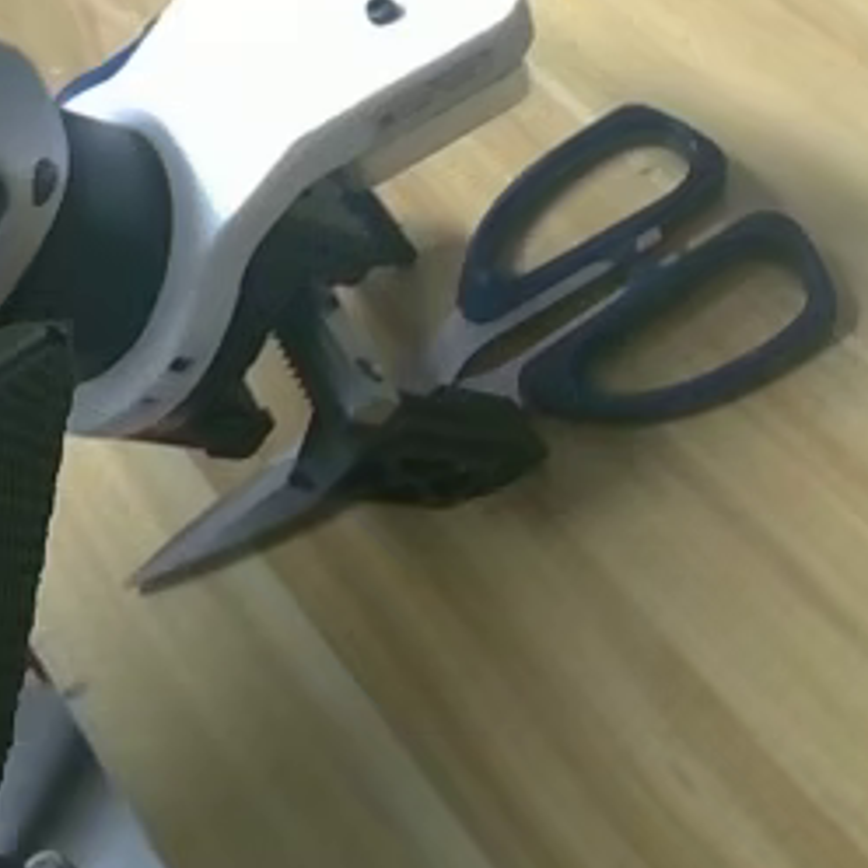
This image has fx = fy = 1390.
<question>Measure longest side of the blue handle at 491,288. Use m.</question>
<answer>Maybe 0.075 meters.</answer>
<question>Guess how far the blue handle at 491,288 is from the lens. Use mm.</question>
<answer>Approximately 342 millimeters.</answer>
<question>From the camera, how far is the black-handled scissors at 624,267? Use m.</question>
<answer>The camera is 0.341 meters from the black-handled scissors at 624,267.</answer>
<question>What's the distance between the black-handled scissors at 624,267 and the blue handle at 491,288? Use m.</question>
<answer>Roughly 0.033 meters.</answer>
